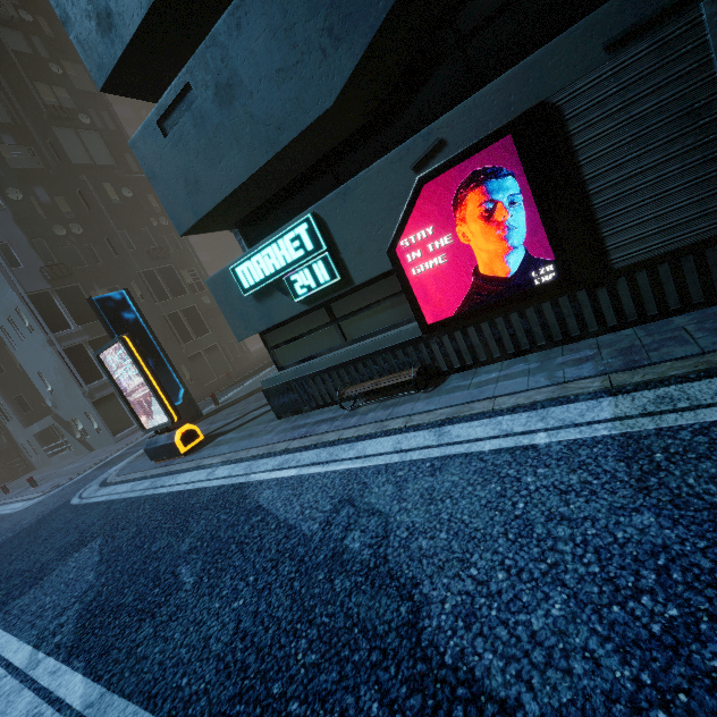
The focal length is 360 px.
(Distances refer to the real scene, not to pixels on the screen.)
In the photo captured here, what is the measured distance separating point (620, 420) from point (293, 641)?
3.26 m

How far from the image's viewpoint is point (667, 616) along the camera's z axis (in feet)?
5.89

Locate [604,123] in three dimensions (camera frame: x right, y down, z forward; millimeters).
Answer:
(2759, -2646, 4060)

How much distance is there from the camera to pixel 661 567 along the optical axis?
2.00 meters

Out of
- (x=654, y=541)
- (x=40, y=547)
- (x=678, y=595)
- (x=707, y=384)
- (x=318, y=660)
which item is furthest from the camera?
(x=40, y=547)

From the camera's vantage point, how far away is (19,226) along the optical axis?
1839 cm

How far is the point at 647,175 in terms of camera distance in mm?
4072

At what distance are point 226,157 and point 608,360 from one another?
6.73 metres

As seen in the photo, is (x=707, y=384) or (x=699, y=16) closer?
(x=707, y=384)

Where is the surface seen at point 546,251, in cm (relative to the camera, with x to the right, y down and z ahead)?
(251, -144, 484)

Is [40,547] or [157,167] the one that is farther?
[40,547]

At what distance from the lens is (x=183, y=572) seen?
424cm

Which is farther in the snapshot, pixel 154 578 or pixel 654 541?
pixel 154 578

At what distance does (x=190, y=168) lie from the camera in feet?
22.5

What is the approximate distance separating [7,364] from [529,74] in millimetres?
32988

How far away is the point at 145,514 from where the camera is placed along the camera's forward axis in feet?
22.0

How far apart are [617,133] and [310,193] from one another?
5246 millimetres

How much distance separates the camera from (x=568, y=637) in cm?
190

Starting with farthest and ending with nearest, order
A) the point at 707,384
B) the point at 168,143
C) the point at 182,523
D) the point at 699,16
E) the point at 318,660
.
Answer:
the point at 168,143, the point at 182,523, the point at 699,16, the point at 707,384, the point at 318,660

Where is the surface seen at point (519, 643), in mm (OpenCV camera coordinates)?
(875, 1554, 1981)

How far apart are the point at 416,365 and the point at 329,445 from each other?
201cm

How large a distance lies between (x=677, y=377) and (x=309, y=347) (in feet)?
19.5

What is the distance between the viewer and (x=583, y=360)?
14.7ft
